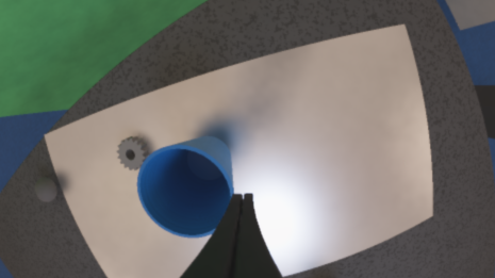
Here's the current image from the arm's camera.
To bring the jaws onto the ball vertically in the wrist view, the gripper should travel 2.9 inches down.
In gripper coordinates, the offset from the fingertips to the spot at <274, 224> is 1.2 inches right, 4.0 inches down and 5.6 inches forward.
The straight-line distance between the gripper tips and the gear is 8.0 inches.
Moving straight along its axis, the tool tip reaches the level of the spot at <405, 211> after 5.6 inches.
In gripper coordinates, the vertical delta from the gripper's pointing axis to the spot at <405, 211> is 4.2 inches down.
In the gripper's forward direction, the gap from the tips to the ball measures 4.4 inches.
